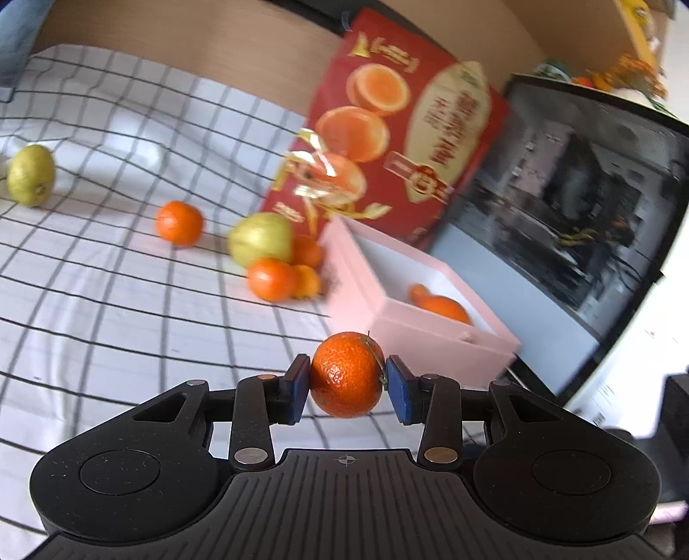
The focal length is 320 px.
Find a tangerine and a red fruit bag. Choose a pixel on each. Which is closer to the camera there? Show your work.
Tangerine: pixel (347, 373), depth ≈ 13.5 cm
Red fruit bag: pixel (388, 142), depth ≈ 38.4 cm
Depths: 13.5 < 38.4
Closer: tangerine
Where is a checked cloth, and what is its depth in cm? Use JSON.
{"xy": [108, 293], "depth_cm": 18.3}
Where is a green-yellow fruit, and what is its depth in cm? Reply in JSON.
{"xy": [261, 241], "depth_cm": 28.7}
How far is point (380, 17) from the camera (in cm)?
32.5
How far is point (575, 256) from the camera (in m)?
0.345
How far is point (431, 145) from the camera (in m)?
0.398
